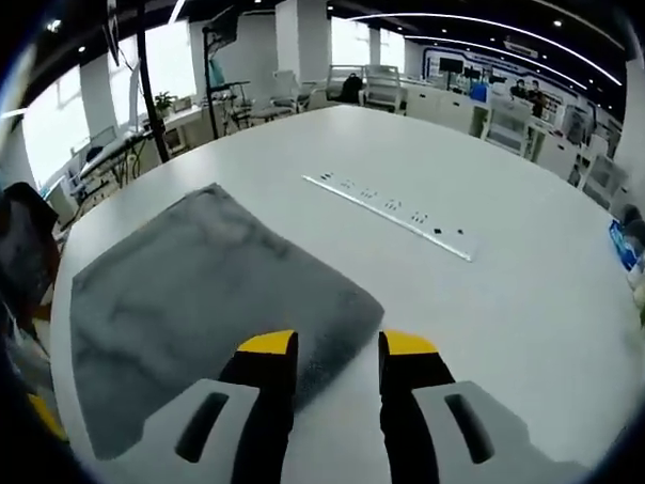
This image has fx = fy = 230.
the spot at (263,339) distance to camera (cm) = 9.3
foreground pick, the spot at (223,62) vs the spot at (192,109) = spot at (192,109)
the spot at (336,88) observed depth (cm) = 236.2
